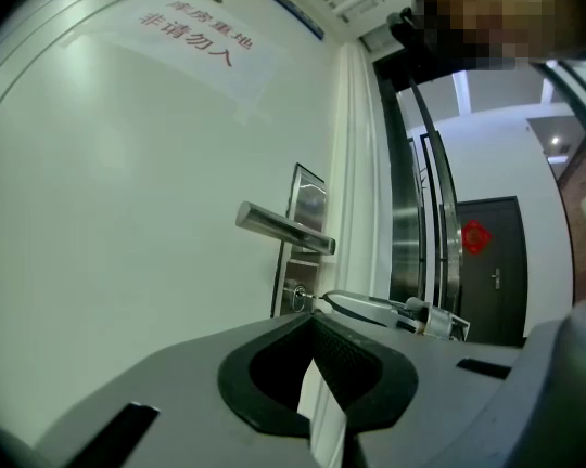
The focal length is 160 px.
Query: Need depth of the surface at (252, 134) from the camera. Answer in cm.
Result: 21.3 cm
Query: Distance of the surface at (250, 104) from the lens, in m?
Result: 0.211 m
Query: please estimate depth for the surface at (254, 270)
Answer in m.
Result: 0.205 m
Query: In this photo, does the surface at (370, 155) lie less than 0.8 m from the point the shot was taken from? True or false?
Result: true
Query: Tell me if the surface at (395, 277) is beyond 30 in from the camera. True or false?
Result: false
